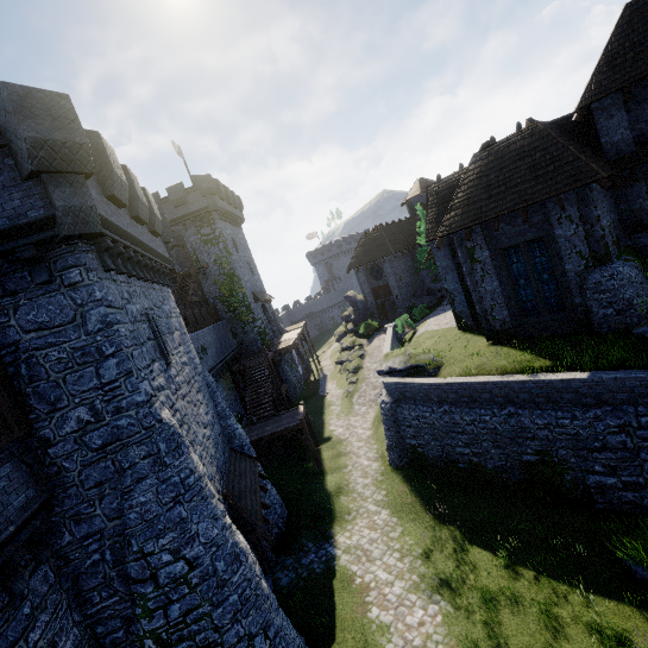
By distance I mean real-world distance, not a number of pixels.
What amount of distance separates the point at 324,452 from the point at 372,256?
23.7 metres

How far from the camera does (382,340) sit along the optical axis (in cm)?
3893

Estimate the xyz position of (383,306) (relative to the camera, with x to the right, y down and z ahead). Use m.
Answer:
(6.82, -2.08, 43.57)

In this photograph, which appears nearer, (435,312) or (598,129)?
(598,129)

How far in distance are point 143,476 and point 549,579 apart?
40.2ft

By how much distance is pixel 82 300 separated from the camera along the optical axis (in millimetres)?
9099

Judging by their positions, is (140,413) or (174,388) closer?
(140,413)

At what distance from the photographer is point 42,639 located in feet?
26.3

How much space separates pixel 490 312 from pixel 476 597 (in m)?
11.8

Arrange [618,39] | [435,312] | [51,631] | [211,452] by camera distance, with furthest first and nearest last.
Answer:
[435,312], [618,39], [211,452], [51,631]

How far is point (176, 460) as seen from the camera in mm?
9892

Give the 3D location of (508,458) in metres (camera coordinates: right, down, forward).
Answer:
(7.16, 5.20, 14.90)

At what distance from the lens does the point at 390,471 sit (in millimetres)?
19732

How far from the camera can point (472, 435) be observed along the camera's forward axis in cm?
1574

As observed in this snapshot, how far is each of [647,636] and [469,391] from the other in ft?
27.1

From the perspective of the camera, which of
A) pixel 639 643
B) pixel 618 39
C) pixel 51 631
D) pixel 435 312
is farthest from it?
pixel 435 312

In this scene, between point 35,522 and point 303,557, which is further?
point 303,557

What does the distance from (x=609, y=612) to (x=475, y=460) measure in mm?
6123

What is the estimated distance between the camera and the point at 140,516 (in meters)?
9.41

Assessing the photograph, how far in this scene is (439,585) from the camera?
13.0 metres

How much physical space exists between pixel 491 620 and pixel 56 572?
11713mm

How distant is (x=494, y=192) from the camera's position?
55.9 ft

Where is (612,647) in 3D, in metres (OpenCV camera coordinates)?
(6.97, 7.79, 9.35)
